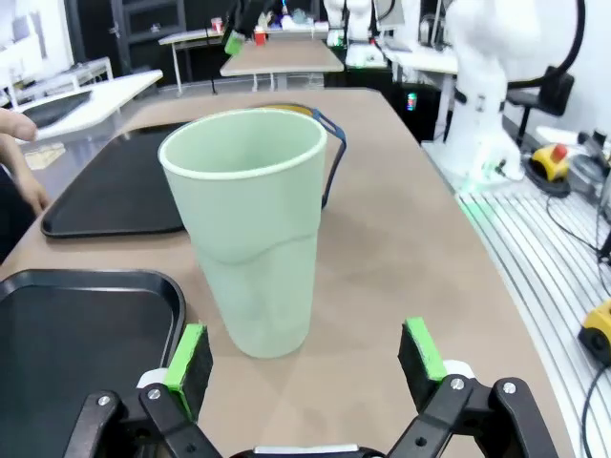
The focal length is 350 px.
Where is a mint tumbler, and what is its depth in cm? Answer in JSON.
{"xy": [247, 229], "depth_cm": 15.8}
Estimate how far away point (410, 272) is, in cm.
31.3
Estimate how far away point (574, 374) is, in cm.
33.7
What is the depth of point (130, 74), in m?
4.046
